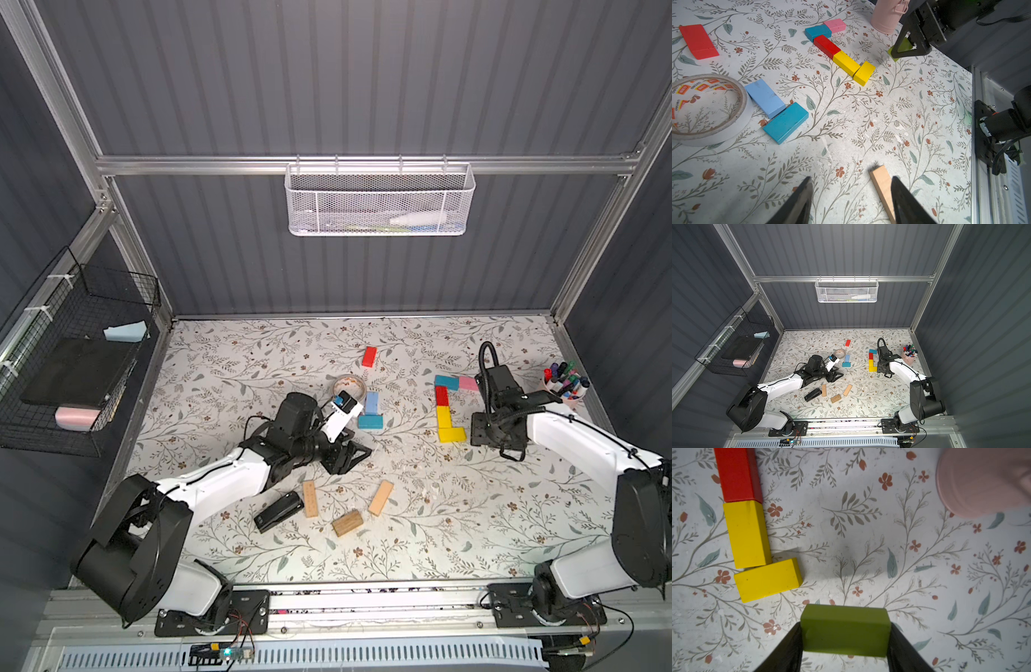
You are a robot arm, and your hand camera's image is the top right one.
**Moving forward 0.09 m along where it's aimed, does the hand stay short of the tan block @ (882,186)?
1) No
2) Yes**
1)

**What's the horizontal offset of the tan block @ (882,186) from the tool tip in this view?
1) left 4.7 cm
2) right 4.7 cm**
2)

